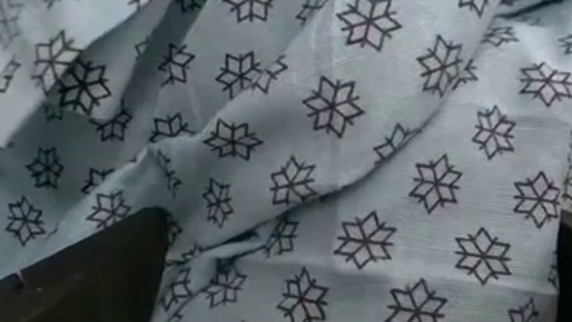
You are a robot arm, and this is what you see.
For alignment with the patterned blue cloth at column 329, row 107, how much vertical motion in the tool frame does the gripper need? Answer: 3.1 centimetres up
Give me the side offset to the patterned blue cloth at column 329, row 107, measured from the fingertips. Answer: 0.7 centimetres to the left
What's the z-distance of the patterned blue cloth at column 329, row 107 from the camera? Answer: 9.5 centimetres
